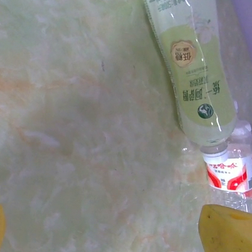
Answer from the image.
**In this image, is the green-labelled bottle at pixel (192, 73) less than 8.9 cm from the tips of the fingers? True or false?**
False.

